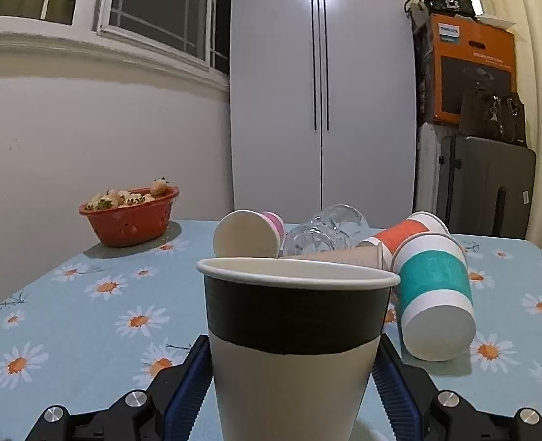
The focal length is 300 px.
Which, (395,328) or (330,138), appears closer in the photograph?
(395,328)

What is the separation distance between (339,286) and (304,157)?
1.575 metres

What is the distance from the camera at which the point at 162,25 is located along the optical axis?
104.2cm

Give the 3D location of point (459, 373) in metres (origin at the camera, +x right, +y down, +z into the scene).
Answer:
(0.132, 0.103, 0.160)

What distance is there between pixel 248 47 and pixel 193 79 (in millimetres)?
462

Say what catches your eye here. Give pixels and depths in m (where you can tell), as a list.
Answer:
- clear glass (326, 235)
- black-and-white paper cup (294, 372): 0.079 m
- daisy tablecloth (98, 333): 0.229 m

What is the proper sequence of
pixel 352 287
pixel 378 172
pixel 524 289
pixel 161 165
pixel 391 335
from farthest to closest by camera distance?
pixel 378 172 → pixel 161 165 → pixel 524 289 → pixel 391 335 → pixel 352 287

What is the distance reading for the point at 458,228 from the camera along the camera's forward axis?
1019 mm

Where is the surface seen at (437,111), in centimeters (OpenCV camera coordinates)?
(72.0, -51.3, 112.7)

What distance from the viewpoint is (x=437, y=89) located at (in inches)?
43.20

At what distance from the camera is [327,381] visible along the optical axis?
0.266ft

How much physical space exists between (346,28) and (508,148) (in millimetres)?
1026

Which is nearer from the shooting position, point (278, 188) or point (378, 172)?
point (378, 172)

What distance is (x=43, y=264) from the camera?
591 millimetres

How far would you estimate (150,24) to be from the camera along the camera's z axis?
960mm

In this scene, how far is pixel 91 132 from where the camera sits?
2.437 feet

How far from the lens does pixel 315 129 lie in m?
1.550

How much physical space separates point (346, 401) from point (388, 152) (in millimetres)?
1575
